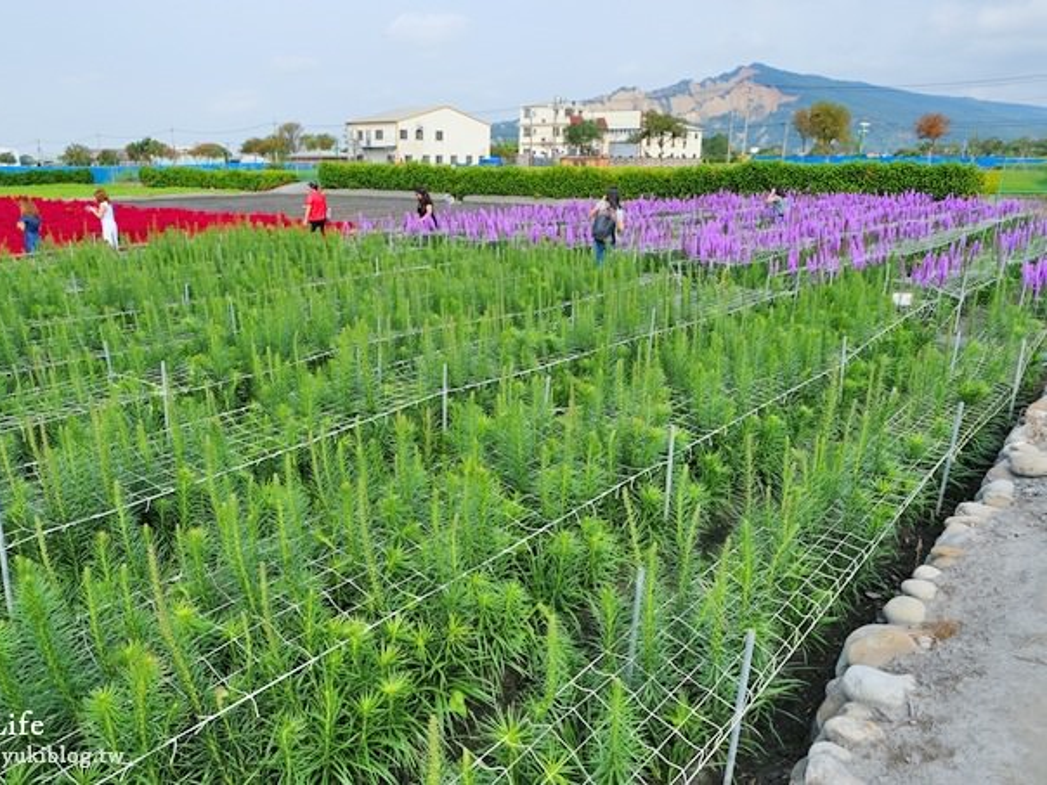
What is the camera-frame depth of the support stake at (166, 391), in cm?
422.7
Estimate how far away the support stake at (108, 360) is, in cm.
525.4
